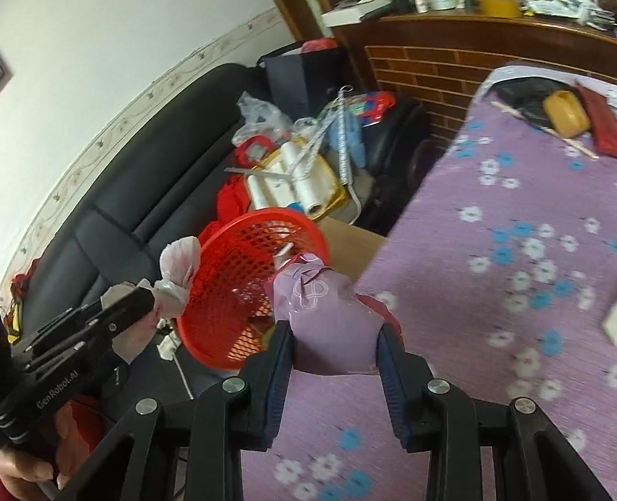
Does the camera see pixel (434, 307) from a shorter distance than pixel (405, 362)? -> no
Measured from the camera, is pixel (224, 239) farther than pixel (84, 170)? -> no
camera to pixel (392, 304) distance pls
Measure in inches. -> about 10.6 in
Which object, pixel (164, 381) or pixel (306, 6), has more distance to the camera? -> pixel (306, 6)
